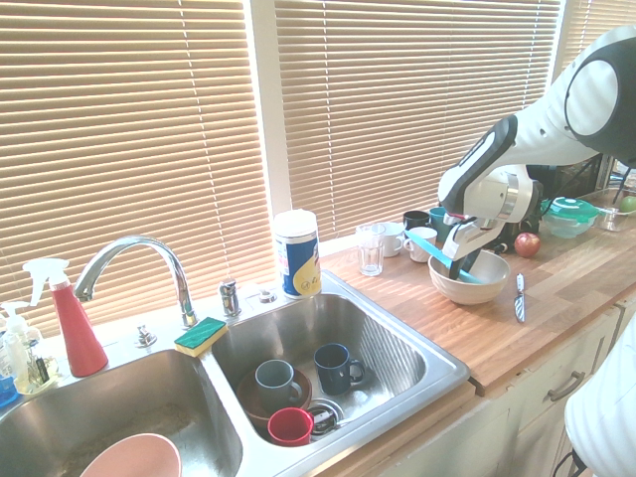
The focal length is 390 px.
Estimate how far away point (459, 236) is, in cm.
84.8
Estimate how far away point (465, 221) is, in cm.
85.0
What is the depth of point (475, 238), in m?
0.893
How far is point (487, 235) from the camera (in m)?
0.928
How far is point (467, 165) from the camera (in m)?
0.685
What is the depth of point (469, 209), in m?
0.750
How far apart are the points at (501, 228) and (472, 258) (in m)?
0.101
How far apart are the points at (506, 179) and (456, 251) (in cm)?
19.4
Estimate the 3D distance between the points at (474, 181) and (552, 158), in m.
0.140
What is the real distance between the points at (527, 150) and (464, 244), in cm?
32.8
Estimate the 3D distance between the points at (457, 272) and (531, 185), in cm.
28.7
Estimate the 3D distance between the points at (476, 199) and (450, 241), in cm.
15.2
